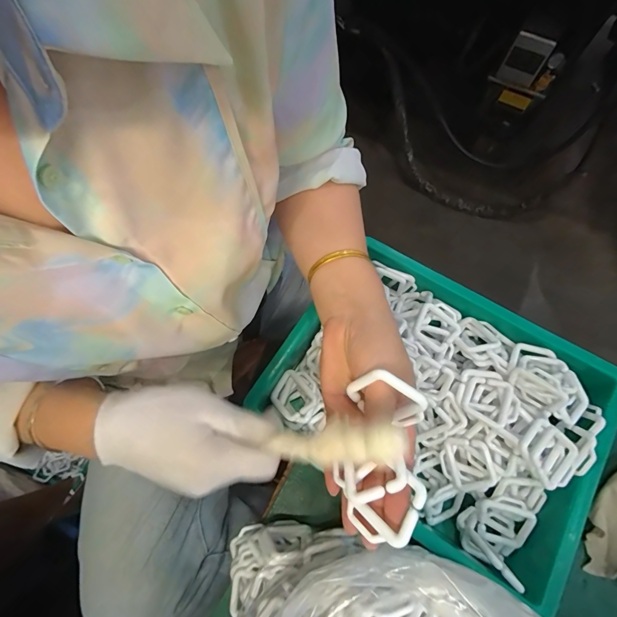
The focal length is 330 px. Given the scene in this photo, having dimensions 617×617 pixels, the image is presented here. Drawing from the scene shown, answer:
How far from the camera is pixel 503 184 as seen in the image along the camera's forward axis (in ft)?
4.541

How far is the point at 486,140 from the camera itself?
1390 mm

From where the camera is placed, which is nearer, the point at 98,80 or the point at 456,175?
the point at 98,80

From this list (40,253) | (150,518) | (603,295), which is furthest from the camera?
(603,295)

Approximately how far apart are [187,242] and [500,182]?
153.6 cm

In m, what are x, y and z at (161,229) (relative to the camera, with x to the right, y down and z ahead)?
(-0.094, -0.051, 0.213)

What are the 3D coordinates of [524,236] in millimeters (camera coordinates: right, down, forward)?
(908, -303, 1398)

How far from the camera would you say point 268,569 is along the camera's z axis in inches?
12.83

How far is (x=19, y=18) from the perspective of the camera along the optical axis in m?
0.114

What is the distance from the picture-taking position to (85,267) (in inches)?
8.48

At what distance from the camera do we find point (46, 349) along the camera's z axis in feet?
0.701

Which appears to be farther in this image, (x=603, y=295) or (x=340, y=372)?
(x=603, y=295)

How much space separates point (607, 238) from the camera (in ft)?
4.649

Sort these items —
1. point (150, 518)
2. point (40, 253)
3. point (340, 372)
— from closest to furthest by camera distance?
1. point (40, 253)
2. point (340, 372)
3. point (150, 518)

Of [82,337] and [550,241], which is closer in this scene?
[82,337]

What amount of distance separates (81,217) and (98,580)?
43.8 cm

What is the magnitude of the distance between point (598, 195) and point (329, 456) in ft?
6.154

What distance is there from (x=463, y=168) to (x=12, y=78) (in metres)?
1.599

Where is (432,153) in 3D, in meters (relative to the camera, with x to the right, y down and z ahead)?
(0.544, -0.680, 1.459)

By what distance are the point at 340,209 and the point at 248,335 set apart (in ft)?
0.722

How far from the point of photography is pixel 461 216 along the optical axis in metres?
1.457

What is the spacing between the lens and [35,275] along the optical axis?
20.2 centimetres

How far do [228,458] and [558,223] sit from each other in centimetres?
171.6
